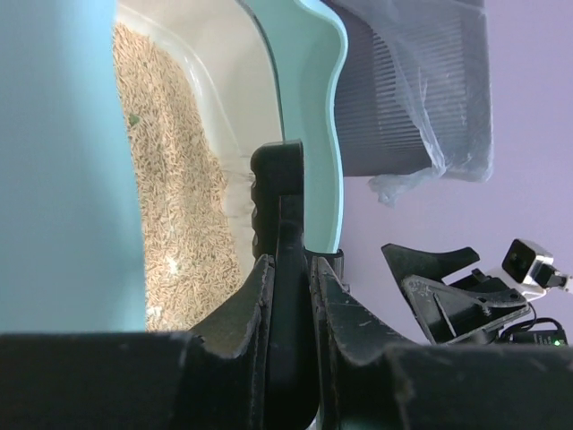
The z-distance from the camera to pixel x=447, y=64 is 344 millimetres.
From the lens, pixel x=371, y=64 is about 383 millimetres away.
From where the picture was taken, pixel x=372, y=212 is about 857 millimetres away.
